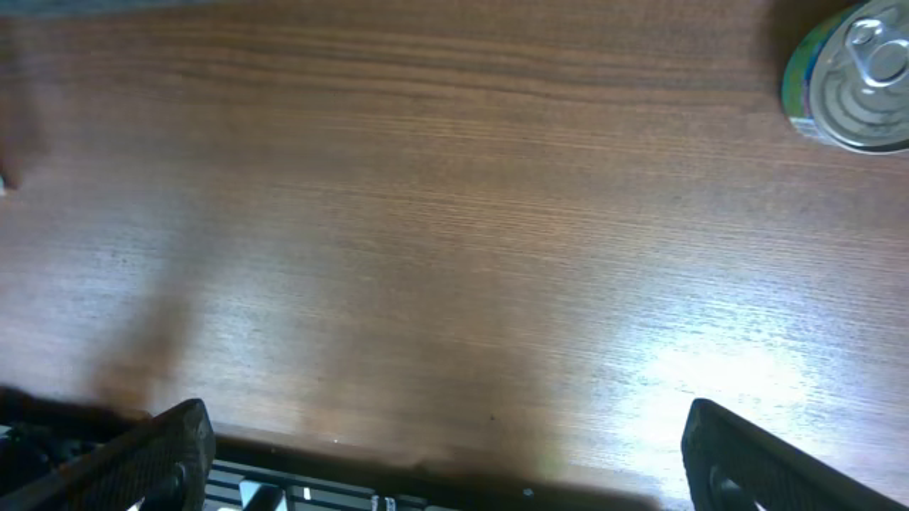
How far is the tin can beyond where the jaws currently end, along the gripper axis?

6.7 in

If I want the fingers aimed exactly at the tin can, how do I shift them without going forward?

right by 7.6 in / up by 2.4 in

